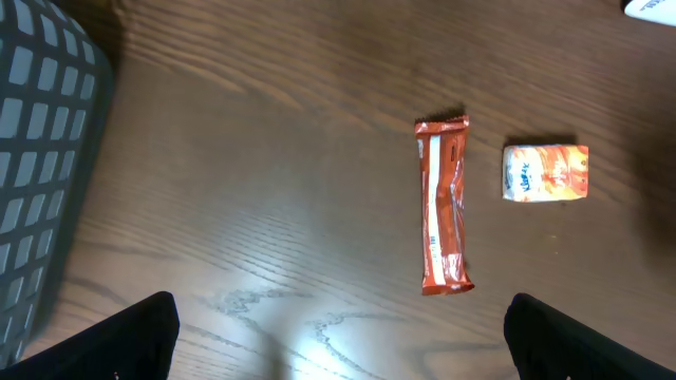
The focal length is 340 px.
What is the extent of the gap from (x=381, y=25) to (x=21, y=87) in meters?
0.295

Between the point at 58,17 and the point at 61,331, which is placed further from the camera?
the point at 61,331

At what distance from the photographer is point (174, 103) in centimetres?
34.4

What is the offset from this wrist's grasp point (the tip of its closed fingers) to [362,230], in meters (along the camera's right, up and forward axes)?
(0.024, -0.008, 0.265)

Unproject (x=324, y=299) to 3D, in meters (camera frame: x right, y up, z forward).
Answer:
(-0.017, -0.116, 0.365)

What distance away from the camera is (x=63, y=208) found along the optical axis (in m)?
0.322

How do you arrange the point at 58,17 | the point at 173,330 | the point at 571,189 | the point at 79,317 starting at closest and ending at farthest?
1. the point at 173,330
2. the point at 58,17
3. the point at 571,189
4. the point at 79,317

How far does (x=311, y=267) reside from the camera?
0.362m

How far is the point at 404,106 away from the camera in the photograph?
0.350 metres

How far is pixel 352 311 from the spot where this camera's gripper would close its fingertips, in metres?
0.289

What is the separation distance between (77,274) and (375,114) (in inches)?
13.94

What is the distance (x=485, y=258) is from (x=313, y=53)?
0.916 feet

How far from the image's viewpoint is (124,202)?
0.352 m

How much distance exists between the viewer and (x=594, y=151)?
35.9 cm

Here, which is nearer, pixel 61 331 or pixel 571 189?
pixel 571 189

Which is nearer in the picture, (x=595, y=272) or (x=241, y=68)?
(x=241, y=68)

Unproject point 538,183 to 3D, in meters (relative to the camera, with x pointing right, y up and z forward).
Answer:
(0.191, 0.007, 0.329)

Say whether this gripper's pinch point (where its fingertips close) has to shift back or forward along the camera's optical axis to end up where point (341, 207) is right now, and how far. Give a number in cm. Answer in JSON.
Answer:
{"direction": "forward", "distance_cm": 26.2}

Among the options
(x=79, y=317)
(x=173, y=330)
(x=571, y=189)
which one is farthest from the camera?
(x=79, y=317)

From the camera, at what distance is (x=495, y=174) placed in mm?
359

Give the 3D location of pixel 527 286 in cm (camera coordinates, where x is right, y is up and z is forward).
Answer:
(20.3, -10.4, 37.0)

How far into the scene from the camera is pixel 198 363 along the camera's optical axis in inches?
14.50

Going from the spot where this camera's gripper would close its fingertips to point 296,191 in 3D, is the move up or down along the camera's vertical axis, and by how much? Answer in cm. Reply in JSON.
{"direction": "up", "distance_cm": 3.3}

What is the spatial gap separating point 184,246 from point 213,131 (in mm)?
124

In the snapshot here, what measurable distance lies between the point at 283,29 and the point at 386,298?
0.975 feet

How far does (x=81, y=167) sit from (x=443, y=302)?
15.46 inches

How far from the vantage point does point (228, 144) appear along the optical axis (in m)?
0.349
